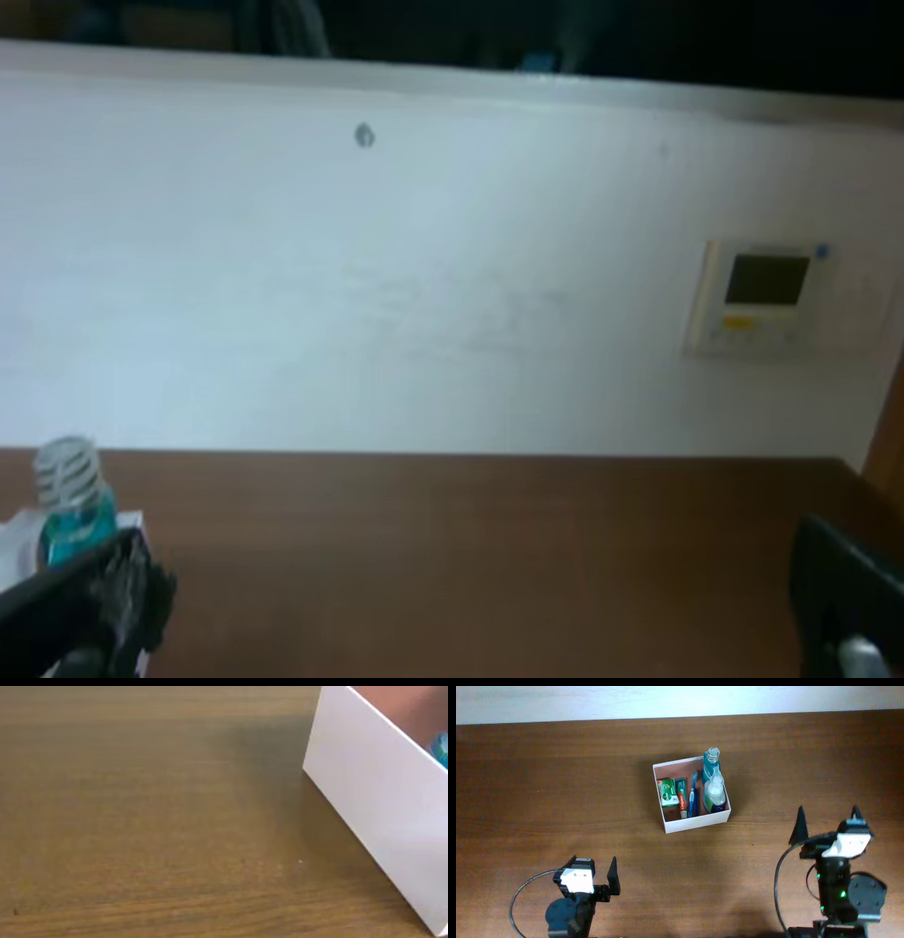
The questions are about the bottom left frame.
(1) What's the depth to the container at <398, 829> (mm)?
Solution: Around 312 millimeters
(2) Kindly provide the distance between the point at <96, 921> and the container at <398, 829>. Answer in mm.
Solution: Around 204 millimeters
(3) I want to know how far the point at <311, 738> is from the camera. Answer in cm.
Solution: Around 40.6 centimeters
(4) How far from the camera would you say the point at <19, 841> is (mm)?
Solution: Around 329 millimeters
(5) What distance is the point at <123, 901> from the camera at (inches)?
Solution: Around 11.6 inches
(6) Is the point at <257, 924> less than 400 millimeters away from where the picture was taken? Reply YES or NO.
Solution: YES
